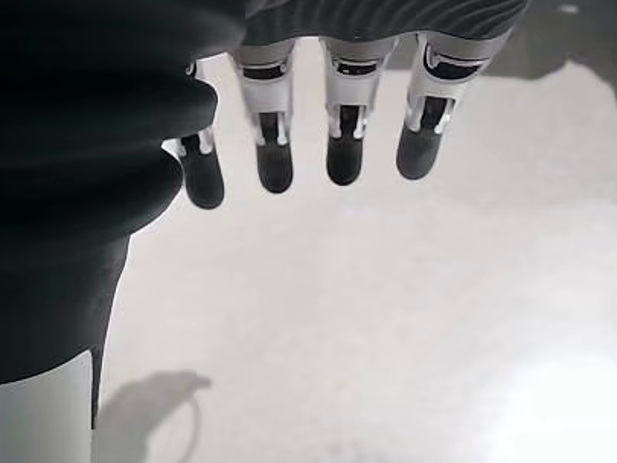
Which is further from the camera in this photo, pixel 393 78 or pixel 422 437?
pixel 393 78

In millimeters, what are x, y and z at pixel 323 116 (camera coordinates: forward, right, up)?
(694, 23, 169)

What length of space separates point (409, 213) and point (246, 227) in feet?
0.718

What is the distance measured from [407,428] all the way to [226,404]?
21.0 cm

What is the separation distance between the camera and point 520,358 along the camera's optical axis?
20.09 inches

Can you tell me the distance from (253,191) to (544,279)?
0.389 meters

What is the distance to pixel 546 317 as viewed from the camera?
20.62 inches

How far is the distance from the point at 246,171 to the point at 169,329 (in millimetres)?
244

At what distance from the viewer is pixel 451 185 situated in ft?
2.007

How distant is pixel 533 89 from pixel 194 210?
503 millimetres

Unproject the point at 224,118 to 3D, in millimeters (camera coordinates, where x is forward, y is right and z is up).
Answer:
(725, -128, 174)

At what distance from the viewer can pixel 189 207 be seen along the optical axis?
66.6 cm

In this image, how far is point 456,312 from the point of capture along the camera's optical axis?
0.543m

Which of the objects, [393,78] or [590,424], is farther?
[393,78]

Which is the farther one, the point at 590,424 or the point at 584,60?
the point at 584,60

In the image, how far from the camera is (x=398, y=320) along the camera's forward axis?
551mm

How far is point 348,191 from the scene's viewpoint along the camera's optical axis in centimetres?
63.4

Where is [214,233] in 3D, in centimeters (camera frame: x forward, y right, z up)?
(64.1, -12.9, -0.4)

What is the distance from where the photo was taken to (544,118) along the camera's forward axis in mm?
630

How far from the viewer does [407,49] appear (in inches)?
28.24

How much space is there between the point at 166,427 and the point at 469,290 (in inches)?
15.48
